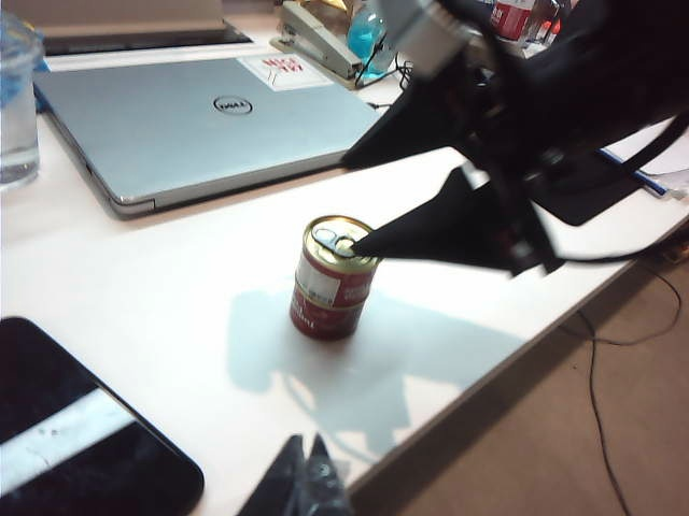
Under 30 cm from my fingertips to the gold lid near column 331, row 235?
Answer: yes
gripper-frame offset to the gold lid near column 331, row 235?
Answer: 0.8 cm left / 6.3 cm down / 22.4 cm forward
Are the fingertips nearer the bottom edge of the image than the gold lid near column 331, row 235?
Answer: yes
